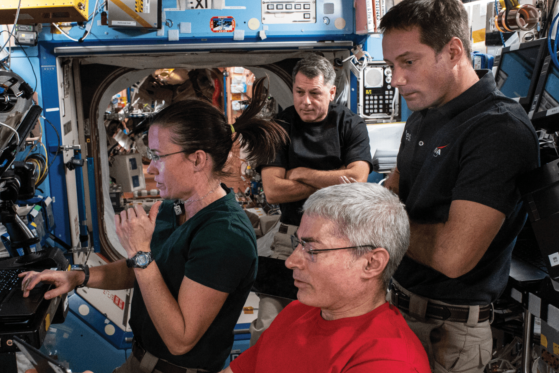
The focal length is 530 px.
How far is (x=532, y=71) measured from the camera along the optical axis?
2.81m

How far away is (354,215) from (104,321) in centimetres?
258

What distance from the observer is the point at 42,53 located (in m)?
3.78

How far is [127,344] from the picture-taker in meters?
3.55

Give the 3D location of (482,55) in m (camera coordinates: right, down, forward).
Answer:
(1.32, -0.86, 3.56)

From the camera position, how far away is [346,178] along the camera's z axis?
80.0 inches

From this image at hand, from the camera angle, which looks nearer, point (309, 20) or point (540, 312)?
point (540, 312)

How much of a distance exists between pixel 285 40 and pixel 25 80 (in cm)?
192

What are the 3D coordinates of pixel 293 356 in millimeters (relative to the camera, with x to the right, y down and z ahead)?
(37, 458, 1416)

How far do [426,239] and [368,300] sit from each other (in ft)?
1.17

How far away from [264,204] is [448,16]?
483 cm

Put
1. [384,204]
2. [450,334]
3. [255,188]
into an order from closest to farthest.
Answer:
[384,204] < [450,334] < [255,188]

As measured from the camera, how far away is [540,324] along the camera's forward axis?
2.08 metres

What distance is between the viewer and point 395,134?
13.4 ft

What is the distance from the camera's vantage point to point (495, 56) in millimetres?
3417

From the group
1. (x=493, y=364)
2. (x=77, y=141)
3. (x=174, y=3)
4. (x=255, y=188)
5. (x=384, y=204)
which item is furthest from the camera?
(x=255, y=188)

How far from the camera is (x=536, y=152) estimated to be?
1737mm

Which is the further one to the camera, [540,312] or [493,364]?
[493,364]

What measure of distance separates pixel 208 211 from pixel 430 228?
0.73m

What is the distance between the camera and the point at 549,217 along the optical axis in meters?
1.75

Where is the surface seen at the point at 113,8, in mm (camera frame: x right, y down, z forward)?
(-1151, -1225, 3667)

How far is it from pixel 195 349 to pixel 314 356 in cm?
56

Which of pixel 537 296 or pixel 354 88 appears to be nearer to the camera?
pixel 537 296
